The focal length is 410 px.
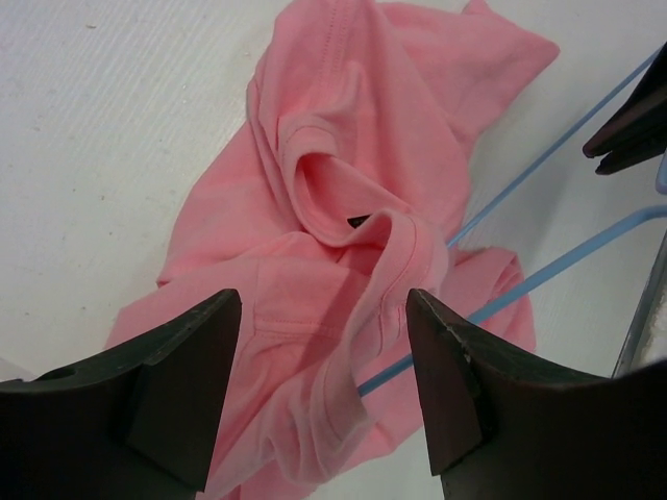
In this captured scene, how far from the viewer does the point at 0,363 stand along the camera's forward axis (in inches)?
8.46

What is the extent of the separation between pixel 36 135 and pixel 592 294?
1.298 feet

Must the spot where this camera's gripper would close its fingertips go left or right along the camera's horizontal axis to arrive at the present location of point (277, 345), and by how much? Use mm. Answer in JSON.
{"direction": "left", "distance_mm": 22}

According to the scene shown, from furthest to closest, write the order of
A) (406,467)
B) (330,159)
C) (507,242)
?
(507,242) → (406,467) → (330,159)

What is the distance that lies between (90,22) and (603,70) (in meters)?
0.373

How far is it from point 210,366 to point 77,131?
0.621 feet

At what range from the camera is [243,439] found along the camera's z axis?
0.574 ft

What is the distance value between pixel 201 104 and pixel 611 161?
0.729ft

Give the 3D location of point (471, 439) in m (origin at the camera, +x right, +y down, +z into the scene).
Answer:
(0.027, 0.036, 0.079)

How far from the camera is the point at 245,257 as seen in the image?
201 mm

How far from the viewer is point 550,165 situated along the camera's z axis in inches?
12.30

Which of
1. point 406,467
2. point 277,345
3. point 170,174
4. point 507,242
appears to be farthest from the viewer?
point 507,242

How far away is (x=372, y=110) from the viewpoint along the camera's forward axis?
0.812 feet

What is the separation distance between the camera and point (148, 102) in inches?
9.48

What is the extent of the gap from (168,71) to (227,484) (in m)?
0.229

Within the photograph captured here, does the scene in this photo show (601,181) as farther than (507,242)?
Yes

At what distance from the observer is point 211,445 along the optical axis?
11.9cm

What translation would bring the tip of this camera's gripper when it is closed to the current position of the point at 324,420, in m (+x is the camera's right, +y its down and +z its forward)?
(0.001, 0.051, 0.016)

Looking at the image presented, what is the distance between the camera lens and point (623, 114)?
0.582 ft

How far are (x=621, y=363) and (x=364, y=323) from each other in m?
0.272

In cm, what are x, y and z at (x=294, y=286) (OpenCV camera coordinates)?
(-2.0, 1.5, 19.9)

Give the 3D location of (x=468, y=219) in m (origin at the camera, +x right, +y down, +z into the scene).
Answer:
(0.095, -0.026, 0.292)

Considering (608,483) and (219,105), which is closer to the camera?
(608,483)

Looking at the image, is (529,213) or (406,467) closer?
(406,467)

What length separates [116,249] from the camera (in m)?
0.234

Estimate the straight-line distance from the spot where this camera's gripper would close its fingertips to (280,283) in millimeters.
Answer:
50

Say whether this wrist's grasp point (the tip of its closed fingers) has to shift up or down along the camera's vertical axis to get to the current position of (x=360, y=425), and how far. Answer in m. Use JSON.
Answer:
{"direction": "down", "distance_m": 0.053}
